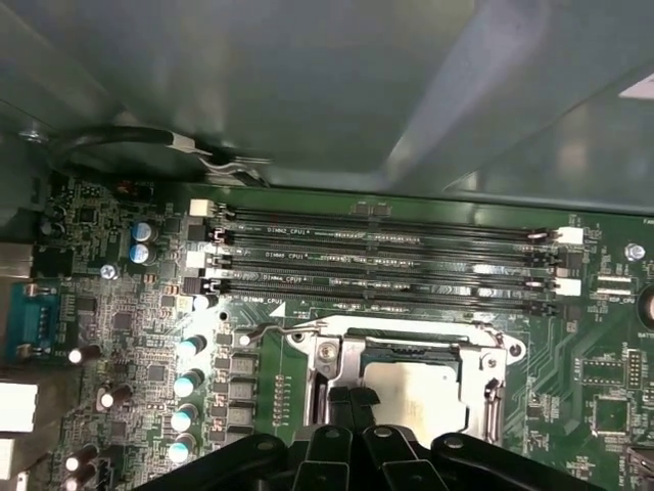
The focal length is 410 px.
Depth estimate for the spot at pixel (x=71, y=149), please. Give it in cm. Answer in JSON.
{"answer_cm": 11.5}

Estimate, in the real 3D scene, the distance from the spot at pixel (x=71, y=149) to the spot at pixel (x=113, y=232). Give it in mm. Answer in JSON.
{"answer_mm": 64}

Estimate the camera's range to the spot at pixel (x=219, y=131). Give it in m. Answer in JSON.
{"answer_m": 0.126}

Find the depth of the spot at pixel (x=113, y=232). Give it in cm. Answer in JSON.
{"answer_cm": 17.3}

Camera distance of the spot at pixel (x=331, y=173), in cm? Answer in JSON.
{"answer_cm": 16.4}

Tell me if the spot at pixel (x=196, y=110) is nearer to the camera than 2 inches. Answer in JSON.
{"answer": false}

